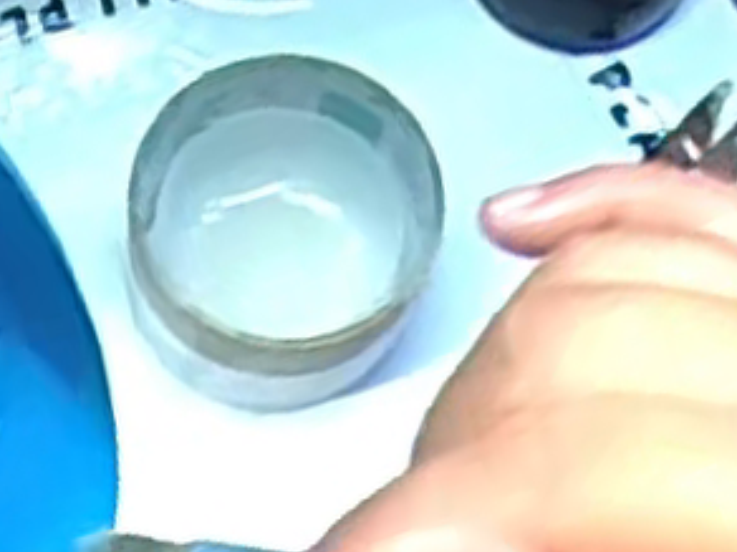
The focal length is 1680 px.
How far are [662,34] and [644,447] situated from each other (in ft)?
1.14

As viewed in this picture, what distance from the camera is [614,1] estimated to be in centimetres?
51.7

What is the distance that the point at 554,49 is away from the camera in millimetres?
524

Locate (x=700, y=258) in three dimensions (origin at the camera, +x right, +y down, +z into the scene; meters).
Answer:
(0.046, -0.002, 0.245)

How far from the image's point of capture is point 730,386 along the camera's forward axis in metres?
0.21

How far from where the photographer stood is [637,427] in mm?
207

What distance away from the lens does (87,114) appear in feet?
1.63

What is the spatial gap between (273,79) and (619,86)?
122 mm

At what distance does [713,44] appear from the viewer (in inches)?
21.06

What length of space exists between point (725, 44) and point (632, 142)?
0.05 meters

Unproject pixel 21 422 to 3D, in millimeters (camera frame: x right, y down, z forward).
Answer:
(-55, 23, 261)

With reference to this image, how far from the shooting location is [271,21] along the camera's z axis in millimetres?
515

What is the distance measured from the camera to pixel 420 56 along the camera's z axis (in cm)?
51.6

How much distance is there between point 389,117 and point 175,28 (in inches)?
3.54

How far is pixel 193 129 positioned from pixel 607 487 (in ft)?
0.88

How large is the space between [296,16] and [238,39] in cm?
1.9

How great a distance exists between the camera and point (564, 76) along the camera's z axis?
52.3cm

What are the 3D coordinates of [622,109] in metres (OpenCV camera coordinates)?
(0.075, -0.050, 0.521)
